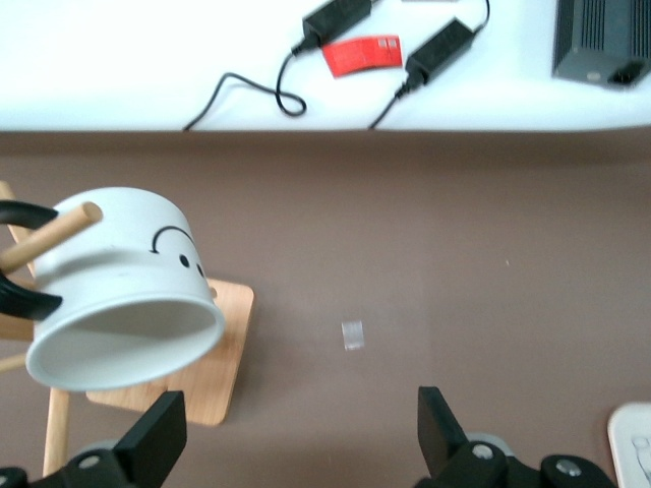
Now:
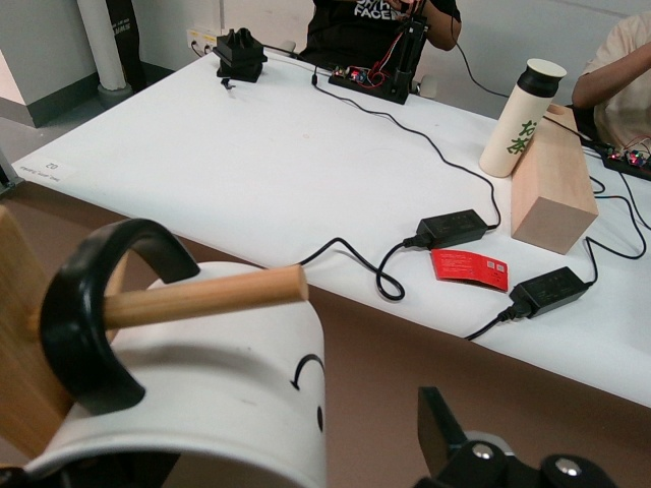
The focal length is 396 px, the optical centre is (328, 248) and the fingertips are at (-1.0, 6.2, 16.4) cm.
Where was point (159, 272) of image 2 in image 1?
[28, 226]
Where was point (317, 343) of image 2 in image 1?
[168, 217]
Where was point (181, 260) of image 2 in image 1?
[37, 213]
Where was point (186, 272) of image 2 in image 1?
[47, 217]
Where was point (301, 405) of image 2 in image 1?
[163, 260]
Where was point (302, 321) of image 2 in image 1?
[147, 209]
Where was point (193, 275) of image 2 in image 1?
[52, 217]
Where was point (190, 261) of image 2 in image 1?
[45, 210]
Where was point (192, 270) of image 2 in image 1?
[51, 214]
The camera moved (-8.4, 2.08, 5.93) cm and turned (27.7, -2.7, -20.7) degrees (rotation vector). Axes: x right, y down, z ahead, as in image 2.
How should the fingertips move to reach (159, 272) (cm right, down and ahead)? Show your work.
In image 1: (28, 226)
Lens distortion: small
Without the rotation = (28, 226) rotated by (-27.7, 2.7, 20.7) degrees = (41, 314)
Disparity in x = 41 - 159 = -118 px
Pixels from centre = 41 - 328 = -287 px
Depth = (focal length * move right - pixels from centre * move ahead) / disparity = (396 * (-8.4) - (-287) * 5.93) / (-118) = (-3326.4 - (-1701.91)) / (-118) = -1624.49 / (-118) = 13.8 cm
Right of the camera = (x - centre x) * depth / focal length = (159 - 328) * 13.8 / 396 = -5.9 cm
Down from the camera = (y - centre y) * depth / focal length = (272 - 248) * 13.8 / 396 = 0.8 cm
From the fingertips = (right, down, depth) - fingertips = (-5.9, 0.8, 13.8) - (-1.0, 6.2, 16.4) = (-4.9, -5.4, -2.6) cm
If I closed now, would that point be between the fingertips? no
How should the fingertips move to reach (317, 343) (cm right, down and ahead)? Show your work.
In image 1: (168, 217)
Lens distortion: small
Without the rotation = (168, 217) rotated by (-27.7, 2.7, 20.7) degrees = (169, 356)
Disparity in x = 169 - 317 = -148 px
Pixels from centre = 169 - 328 = -159 px
Depth = (focal length * move right - pixels from centre * move ahead) / disparity = (396 * (-8.4) - (-159) * 5.93) / (-148) = (-3326.4 - (-942.87)) / (-148) = -2383.53 / (-148) = 16.1 cm
Right of the camera = (x - centre x) * depth / focal length = (317 - 328) * 16.1 / 396 = -0.4 cm
Down from the camera = (y - centre y) * depth / focal length = (343 - 248) * 16.1 / 396 = 3.9 cm
From the fingertips = (right, down, depth) - fingertips = (-0.4, 3.9, 16.1) - (-1.0, 6.2, 16.4) = (0.6, -2.3, -0.3) cm
If I closed now, would that point be between the fingertips? no
